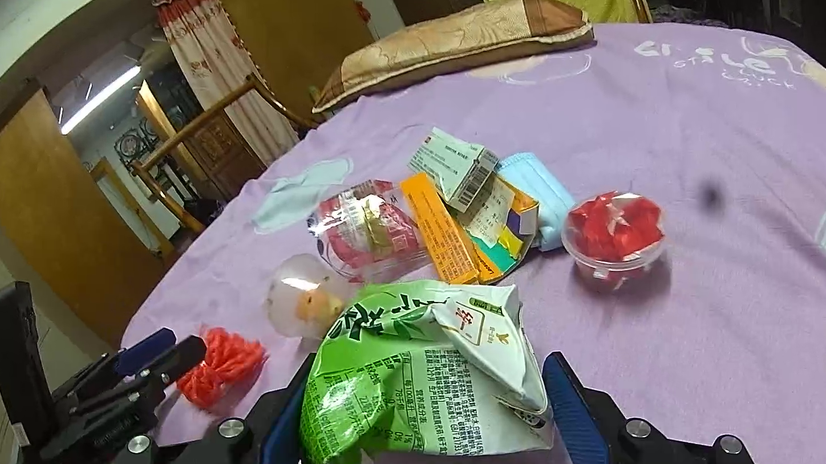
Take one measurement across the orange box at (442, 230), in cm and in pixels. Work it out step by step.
True size ≈ 2.4 cm
Opposite edges: (422, 240), (458, 223)
Size in the image = √((458 - 422)² + (240 - 223)²) = 40 px
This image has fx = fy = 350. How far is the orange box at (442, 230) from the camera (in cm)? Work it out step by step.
Depth = focal length · true size / size in the image = 350 · 2.4 / 40 = 21.0 cm
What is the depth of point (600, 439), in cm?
7.0
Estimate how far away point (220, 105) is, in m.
0.918
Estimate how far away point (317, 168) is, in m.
0.460
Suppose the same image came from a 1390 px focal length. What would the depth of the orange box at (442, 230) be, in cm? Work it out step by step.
Depth = focal length · true size / size in the image = 1390 · 2.4 / 40 = 83.4 cm
